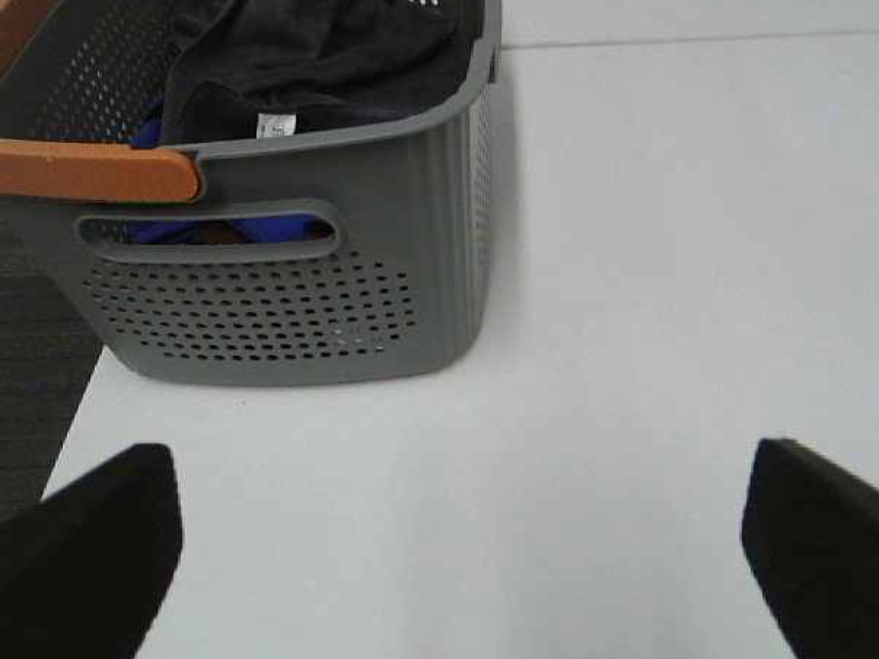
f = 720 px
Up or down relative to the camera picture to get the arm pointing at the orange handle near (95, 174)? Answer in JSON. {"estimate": "up"}
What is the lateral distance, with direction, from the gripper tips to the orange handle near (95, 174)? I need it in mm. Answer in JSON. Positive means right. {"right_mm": -147}
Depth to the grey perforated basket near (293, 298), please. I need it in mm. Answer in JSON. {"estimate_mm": 369}
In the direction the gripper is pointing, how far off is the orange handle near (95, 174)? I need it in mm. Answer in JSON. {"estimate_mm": 196}
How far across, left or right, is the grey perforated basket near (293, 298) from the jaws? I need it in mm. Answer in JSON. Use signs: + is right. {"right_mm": -84}
